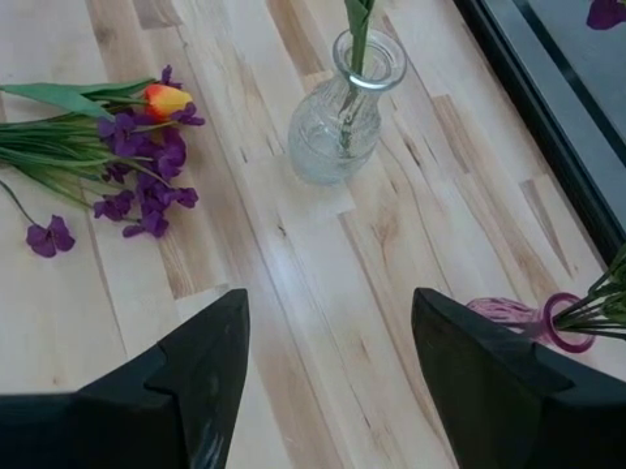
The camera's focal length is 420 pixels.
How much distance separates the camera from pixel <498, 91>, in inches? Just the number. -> 18.8
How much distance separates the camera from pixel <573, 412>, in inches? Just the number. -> 2.2
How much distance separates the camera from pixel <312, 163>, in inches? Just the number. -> 13.8
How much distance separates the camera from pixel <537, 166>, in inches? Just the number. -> 17.9
